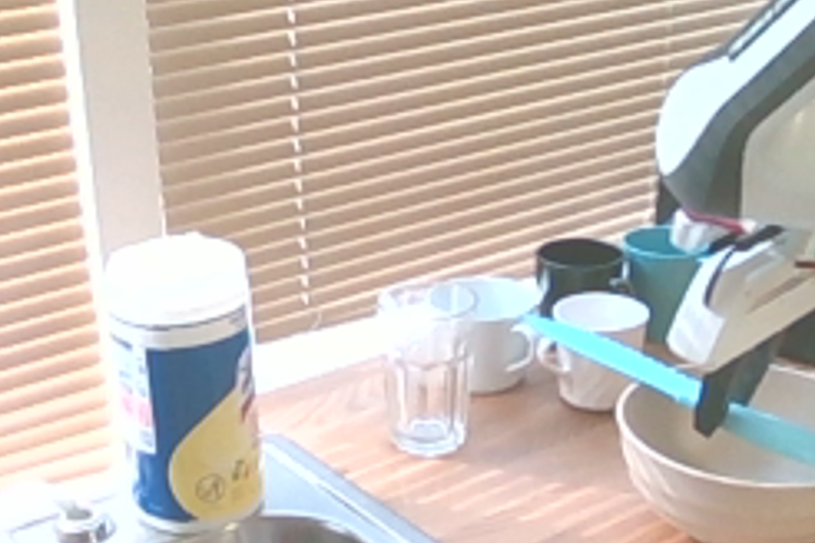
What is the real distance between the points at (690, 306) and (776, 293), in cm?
7.4
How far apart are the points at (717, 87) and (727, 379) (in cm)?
29.7
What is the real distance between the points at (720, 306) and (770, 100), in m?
0.204
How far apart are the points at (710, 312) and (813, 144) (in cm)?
15.9
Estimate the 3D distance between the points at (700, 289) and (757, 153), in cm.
15.2
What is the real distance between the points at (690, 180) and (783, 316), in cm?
22.1
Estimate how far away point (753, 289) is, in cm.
85.3
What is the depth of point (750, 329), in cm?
88.8
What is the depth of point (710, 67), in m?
0.737
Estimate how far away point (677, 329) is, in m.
0.877
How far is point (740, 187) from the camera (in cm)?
74.2
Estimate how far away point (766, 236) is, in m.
0.857
